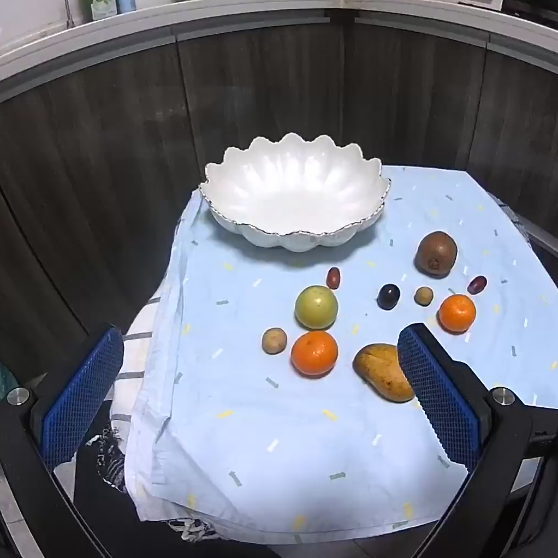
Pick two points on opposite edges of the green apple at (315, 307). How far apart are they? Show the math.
Physical size: about 4.7 cm
Edge pixels: (294, 307), (338, 307)
Apparent size = 338 - 294 = 44 px
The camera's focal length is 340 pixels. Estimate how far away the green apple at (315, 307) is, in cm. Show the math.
Distance from the camera = focal length * physical size / apparent size = 340 * 4.7 / 44 = 36.3 cm
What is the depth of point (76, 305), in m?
0.682
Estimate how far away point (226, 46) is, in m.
0.595
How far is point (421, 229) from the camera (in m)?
0.476
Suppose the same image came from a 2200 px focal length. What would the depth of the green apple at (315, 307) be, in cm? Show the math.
Distance from the camera = focal length * physical size / apparent size = 2200 * 4.7 / 44 = 235.0 cm
